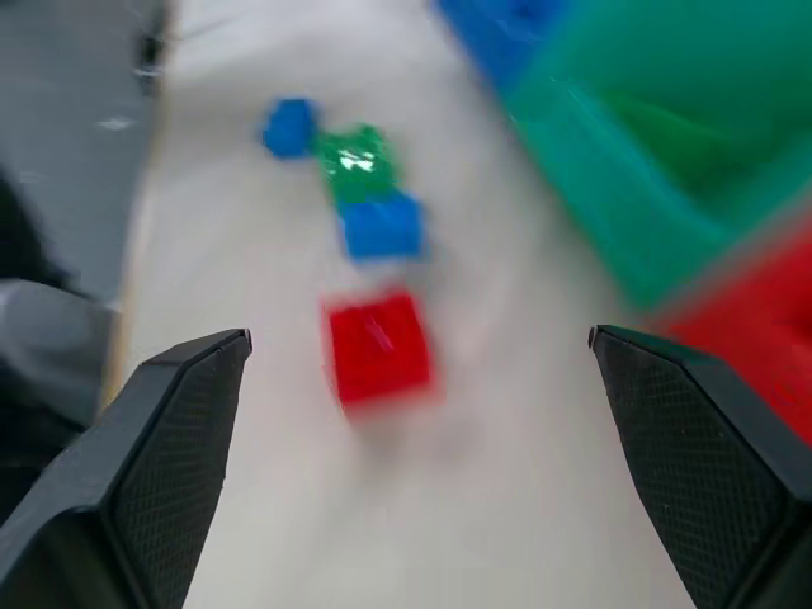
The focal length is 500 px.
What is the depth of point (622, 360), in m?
0.091
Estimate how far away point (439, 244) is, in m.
0.212
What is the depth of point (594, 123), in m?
0.176
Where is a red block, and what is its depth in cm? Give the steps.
Location: (378, 349)
Edge pixels: (364, 302), (391, 400)
Span in the image = √((391 - 364)² + (400 - 302)²) = 102 px
Physical span ≈ 3.3 cm
Distance from the camera = focal length × physical span / span in the image = 500 × 3.3 / 102 = 16.2 cm
